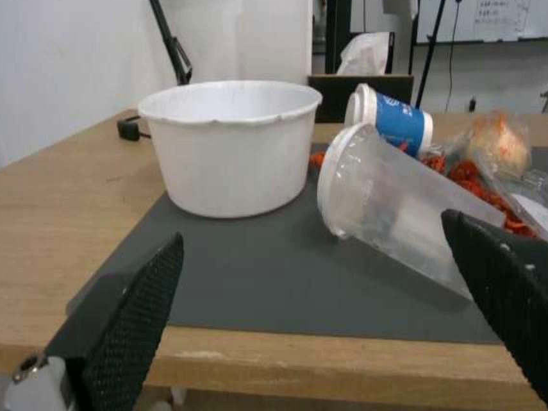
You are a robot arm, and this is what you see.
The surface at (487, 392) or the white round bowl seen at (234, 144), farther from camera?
The white round bowl seen at (234, 144).
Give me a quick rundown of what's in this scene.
A wooden table with a dark grey mat on it, seen between two black gripper fingers. A white round tub stands on the mat next to a tipped-over clear plastic container, with a blue and white paper cup and some reddish scraps and plastic packaging behind. Further back there's a dark box with a white tissue sticking out, and a whiteboard on the wall.
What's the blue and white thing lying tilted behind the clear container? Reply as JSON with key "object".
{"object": "paper cup"}
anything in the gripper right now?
No, nothing between the fingers.
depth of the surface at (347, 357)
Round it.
~21 cm.
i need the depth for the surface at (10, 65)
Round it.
~83 cm.
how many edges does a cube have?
A cube has 12 edges.
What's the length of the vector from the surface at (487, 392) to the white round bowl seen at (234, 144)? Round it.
~25 cm.
